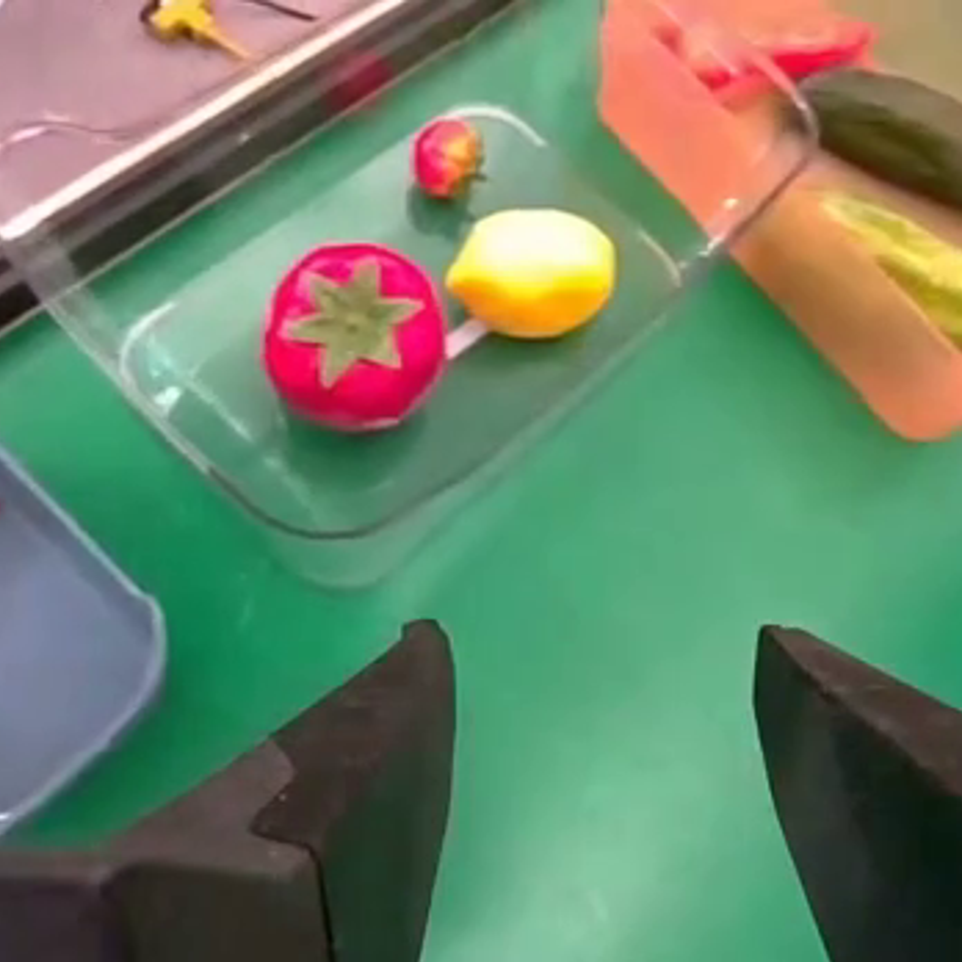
Operator: After rotating the picture half a turn, is the red tomato at column 355, row 330 on the left or right of the lemon at column 532, row 272?
[a] left
[b] right
Robot: b
Operator: Imagine looking back at the camera from the far side of the scene. Would the red tomato at column 355, row 330 be on your left or right compared to the lemon at column 532, row 272?
[a] left
[b] right
Robot: b
